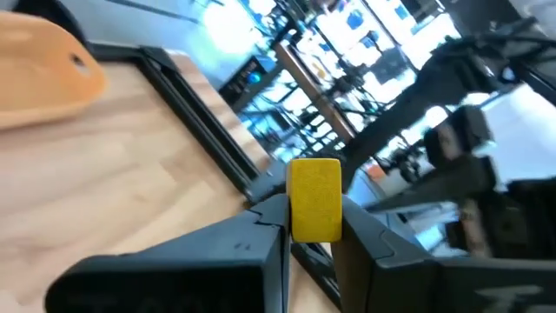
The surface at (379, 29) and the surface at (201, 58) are 2.48 metres apart.
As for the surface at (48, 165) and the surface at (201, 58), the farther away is the surface at (201, 58).
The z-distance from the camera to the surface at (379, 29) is 3.79 metres.
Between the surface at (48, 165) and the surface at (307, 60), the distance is 1.89 metres.
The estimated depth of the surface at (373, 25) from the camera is 3.78 metres.
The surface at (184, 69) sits 0.62 metres from the camera.
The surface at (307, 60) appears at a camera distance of 1.99 metres.
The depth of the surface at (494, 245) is 0.19 metres.
